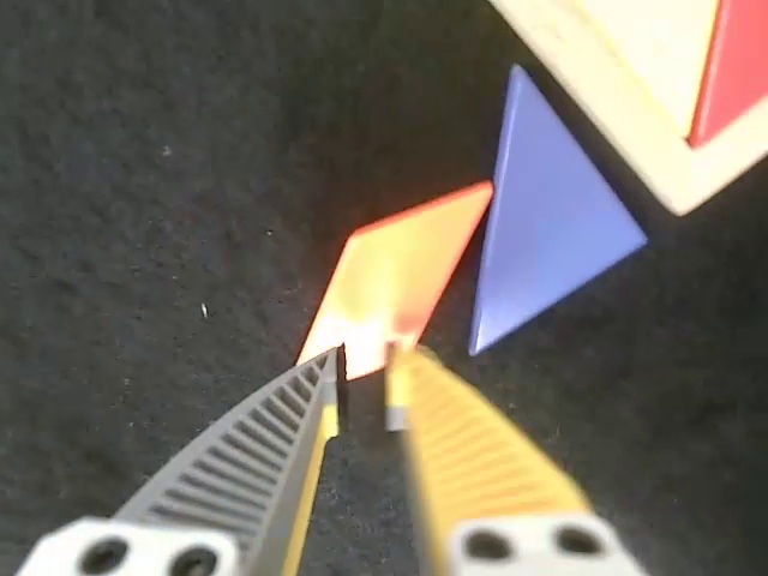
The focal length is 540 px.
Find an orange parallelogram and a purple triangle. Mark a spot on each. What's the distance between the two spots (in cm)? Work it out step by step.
Orange parallelogram: pixel (402, 269), depth ≈ 13.4 cm
Purple triangle: pixel (547, 222), depth ≈ 12.7 cm
Difference across the image ≈ 3.5 cm
Depth difference = 13.4 - 12.7 = 0.7 cm
Distance = √(difference across the image² + depth difference²) = √(3.5² + 0.7²) = 3.6 cm
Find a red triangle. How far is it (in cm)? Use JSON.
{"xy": [735, 72], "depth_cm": 11.2}
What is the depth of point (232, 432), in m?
0.096
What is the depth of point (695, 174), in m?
0.119
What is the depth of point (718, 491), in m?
0.148
